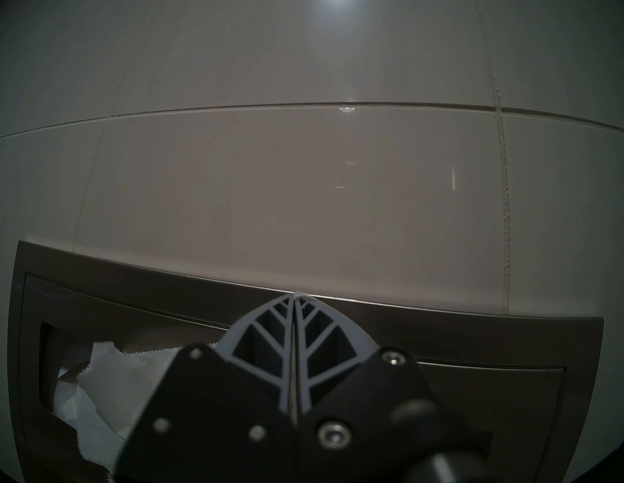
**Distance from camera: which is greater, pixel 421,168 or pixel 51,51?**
pixel 51,51

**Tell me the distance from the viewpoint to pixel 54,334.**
around 19.0 cm

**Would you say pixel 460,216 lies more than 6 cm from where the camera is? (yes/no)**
yes

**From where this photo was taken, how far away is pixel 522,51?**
around 15.6 cm

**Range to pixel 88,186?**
around 20.0 cm

